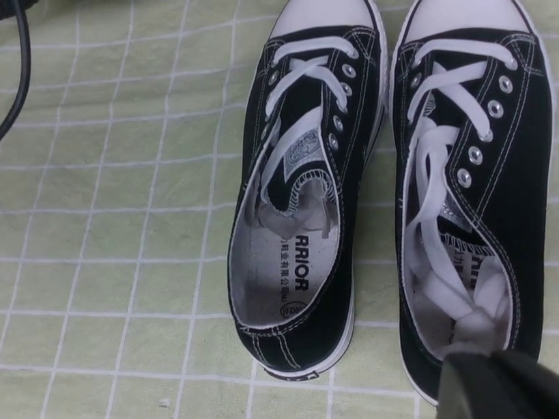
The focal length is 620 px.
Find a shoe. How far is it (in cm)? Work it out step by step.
Location: (316, 99)
Opposite edges: (242, 178), (357, 194)
Apparent size = √((357 − 242)² + (194 − 178)²) = 116 px
Physical size ≈ 6.4 cm
Depth = focal length × physical size / apparent size = 620 × 6.4 / 116 = 34.2 cm
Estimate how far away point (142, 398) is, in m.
0.397
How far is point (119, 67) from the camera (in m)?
0.516
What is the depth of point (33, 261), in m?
0.468
